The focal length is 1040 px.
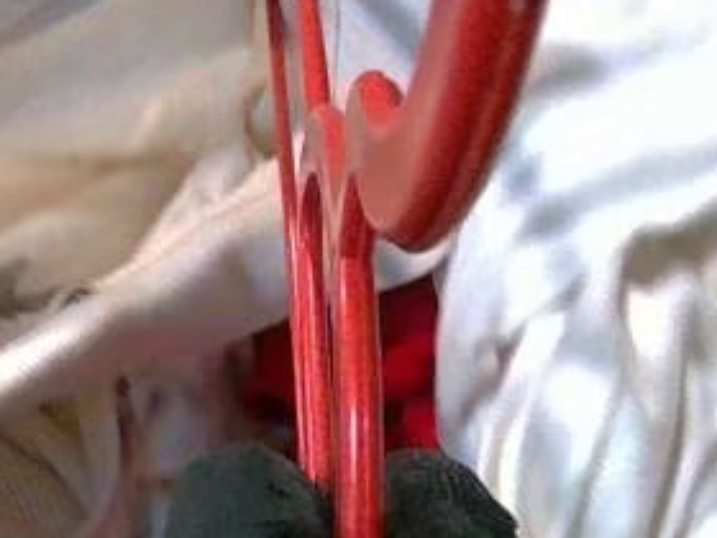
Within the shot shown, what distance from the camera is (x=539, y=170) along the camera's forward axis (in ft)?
0.793

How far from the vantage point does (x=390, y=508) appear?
80 mm

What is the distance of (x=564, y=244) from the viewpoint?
231 mm

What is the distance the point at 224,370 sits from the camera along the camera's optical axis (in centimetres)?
30.8

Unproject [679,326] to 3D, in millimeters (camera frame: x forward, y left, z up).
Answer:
(222, -66, -13)

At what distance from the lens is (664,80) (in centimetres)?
25.2

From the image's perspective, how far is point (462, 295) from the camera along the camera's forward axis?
0.238m

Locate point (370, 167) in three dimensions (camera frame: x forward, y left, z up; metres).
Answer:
(0.067, -0.001, 0.006)

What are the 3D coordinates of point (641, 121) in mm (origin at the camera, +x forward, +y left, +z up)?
(245, -62, 32)

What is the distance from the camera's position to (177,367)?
288 mm

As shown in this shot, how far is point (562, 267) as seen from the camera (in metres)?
0.229

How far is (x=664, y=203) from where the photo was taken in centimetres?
23.3
